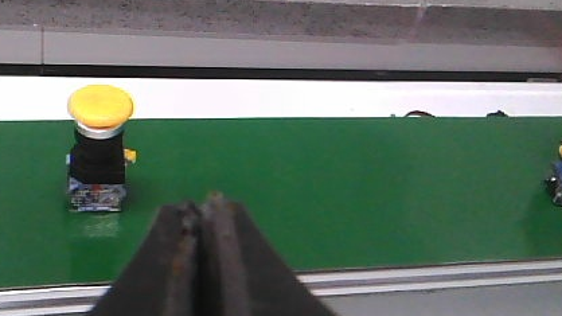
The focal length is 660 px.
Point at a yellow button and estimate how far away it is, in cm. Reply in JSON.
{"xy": [97, 105], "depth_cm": 38.2}
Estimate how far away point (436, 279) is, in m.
0.41
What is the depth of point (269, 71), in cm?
69.3
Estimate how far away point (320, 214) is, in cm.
42.6
